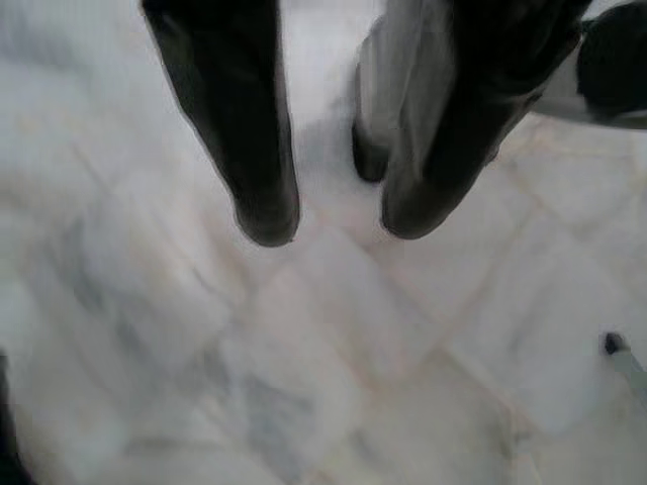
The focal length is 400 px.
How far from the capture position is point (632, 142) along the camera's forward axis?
2.069ft

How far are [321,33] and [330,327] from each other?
1.443 feet

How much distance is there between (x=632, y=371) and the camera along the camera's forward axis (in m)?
0.644

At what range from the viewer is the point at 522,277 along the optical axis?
62.6 centimetres

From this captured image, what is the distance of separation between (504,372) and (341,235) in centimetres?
34.6

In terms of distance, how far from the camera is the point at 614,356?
645mm

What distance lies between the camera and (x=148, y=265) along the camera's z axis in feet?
1.956

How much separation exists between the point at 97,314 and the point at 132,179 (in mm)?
212

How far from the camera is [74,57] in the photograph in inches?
23.11

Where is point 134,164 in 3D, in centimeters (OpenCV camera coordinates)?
(-28.1, -12.5, 59.2)

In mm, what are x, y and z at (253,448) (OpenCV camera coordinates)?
(-108, 314, 615)

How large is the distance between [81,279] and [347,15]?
1.842 ft

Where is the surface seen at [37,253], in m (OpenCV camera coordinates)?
(-0.432, 0.009, 0.596)

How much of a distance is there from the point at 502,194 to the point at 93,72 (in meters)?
0.649

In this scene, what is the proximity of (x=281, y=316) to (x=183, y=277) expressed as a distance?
0.522ft

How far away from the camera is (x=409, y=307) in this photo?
24.21 inches

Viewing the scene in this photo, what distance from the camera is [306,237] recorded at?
1.969 ft

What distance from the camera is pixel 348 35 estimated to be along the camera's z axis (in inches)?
22.99
